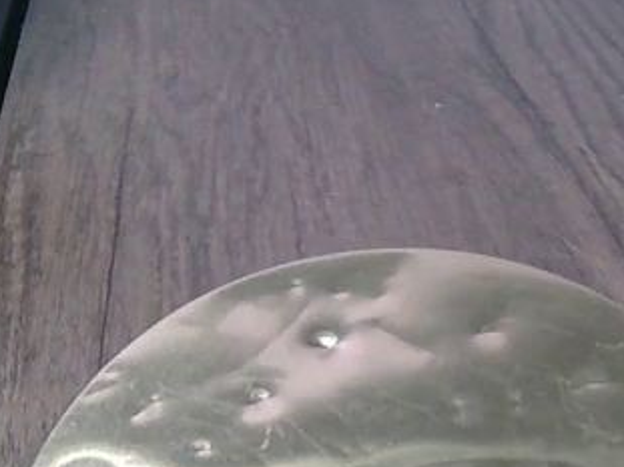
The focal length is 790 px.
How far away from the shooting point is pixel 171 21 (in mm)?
349

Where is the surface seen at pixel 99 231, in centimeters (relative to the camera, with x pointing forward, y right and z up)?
(23.8, -6.2, 0.0)

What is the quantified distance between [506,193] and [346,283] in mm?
140

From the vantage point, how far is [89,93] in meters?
0.31

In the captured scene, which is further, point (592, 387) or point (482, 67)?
point (482, 67)

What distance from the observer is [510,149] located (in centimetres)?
25.0

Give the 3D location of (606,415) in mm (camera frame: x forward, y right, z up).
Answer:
(84, 33, -20)

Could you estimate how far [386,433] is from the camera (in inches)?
3.38

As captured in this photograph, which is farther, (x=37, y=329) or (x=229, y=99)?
(x=229, y=99)

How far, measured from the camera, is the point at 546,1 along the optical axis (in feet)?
1.09

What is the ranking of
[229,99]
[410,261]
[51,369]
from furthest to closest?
[229,99] > [51,369] > [410,261]

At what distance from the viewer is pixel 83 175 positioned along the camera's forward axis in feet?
0.86

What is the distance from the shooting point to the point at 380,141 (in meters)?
0.26

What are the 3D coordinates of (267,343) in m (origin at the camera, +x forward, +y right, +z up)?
(0.099, -0.005, -0.014)

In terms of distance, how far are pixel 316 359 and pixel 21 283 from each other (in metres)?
0.15

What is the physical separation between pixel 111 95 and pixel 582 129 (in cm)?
17.0

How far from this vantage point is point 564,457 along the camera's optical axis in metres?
0.08

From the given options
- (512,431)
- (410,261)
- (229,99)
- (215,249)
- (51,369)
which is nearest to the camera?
(512,431)

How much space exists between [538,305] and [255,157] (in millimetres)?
173

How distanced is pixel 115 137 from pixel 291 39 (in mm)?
88

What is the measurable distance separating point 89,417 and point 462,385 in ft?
0.15

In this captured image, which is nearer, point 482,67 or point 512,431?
point 512,431

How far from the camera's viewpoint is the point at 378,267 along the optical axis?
106 mm
